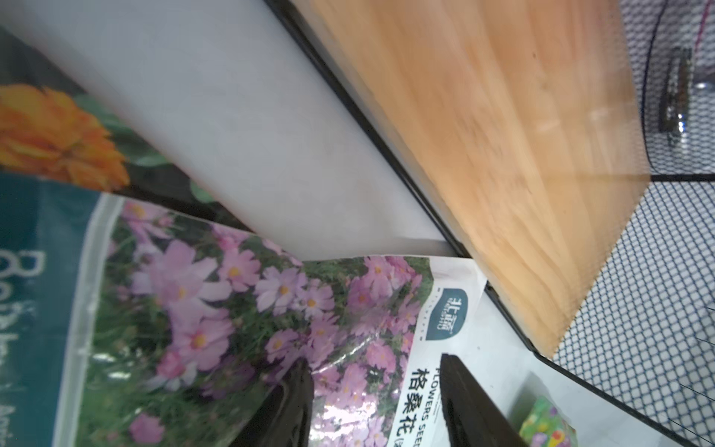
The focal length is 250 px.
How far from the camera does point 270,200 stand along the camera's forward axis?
0.079 meters

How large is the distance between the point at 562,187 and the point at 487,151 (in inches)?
2.80

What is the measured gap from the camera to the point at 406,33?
79 mm

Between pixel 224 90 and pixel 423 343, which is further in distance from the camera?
pixel 423 343

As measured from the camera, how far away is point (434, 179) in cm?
9.7

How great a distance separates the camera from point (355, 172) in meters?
0.091

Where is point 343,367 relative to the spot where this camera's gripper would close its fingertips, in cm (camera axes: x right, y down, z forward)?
(-0.8, 0.1, 0.0)

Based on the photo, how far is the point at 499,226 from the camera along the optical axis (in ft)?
0.398

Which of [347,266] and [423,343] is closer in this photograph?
[347,266]

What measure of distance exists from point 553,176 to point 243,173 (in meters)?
0.151

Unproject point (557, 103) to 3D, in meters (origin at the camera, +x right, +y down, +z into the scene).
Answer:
(0.096, -0.055, 0.124)

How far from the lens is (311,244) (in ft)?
0.289

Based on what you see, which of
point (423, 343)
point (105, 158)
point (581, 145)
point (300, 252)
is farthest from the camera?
point (581, 145)

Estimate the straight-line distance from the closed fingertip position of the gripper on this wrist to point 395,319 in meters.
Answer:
0.020

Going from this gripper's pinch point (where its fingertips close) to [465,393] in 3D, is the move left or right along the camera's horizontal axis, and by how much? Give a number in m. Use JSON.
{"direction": "right", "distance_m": 0.028}

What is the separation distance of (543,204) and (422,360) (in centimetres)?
10.1

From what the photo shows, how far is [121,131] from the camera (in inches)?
2.38

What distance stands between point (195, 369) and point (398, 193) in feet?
0.278

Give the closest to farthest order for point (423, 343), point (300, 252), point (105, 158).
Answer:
point (105, 158)
point (300, 252)
point (423, 343)

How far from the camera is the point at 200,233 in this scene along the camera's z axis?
0.068 m

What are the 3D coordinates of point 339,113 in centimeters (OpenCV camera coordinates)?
(-0.8, -3.4, 8.4)

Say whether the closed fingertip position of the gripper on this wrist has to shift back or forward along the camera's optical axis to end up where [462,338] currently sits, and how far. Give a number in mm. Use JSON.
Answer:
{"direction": "forward", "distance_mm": 32}

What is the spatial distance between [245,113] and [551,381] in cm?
26.1

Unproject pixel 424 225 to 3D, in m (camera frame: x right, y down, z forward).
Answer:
(0.027, 0.001, 0.110)

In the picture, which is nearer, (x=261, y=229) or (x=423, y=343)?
(x=261, y=229)

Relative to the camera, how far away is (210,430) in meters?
0.076

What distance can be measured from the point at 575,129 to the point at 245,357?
18.5cm
